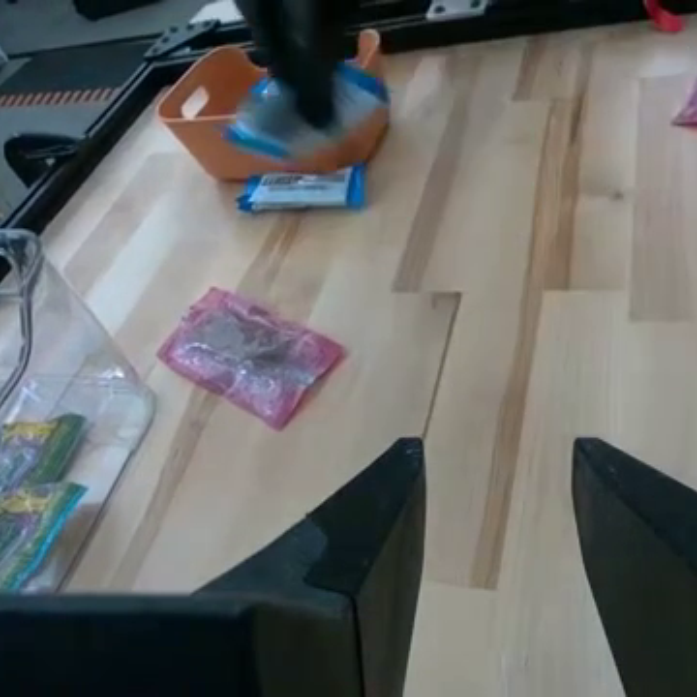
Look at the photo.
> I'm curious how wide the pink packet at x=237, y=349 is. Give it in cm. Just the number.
5.7
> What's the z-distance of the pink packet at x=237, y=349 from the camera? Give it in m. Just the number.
0.355
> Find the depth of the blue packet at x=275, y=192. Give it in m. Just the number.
0.421
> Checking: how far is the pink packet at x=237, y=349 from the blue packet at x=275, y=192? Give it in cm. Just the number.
12.5
